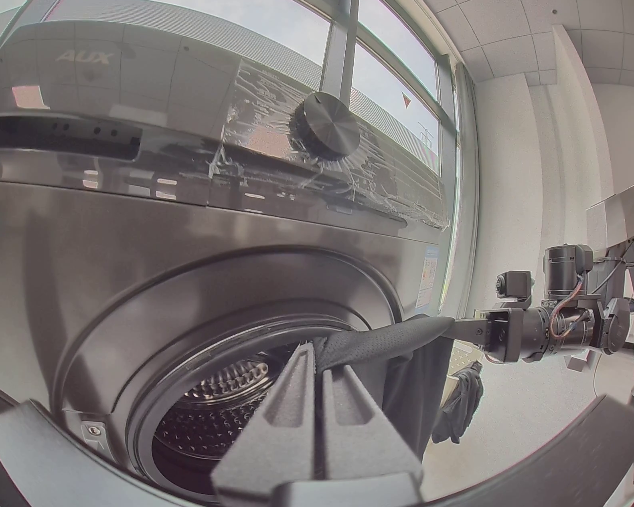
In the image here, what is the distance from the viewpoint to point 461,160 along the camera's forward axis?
1639 mm

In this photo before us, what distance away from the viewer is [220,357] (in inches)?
5.71

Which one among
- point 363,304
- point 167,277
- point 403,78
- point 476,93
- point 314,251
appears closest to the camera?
point 167,277

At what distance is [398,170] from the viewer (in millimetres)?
233

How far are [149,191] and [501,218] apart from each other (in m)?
2.443

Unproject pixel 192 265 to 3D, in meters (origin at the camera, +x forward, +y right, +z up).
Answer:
(0.122, -0.079, -0.009)

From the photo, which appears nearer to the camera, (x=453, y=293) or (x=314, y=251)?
(x=314, y=251)

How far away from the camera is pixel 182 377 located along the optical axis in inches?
5.07

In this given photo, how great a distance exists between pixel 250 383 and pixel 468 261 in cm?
206.6

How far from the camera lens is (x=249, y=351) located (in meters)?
0.158

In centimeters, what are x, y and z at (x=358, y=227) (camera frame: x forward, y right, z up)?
(20.1, 4.1, 2.5)

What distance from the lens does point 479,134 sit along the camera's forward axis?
1.681m

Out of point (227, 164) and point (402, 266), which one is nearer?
point (227, 164)

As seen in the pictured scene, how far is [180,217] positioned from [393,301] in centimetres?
26.5

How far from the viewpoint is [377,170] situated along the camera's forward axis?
0.669ft

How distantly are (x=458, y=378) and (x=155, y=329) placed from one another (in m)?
0.699

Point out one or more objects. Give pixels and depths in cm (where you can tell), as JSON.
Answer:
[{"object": "perforated metal drum", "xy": [226, 386], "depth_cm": 43.5}, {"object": "garment", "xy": [386, 338]}]

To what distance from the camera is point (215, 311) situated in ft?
0.470
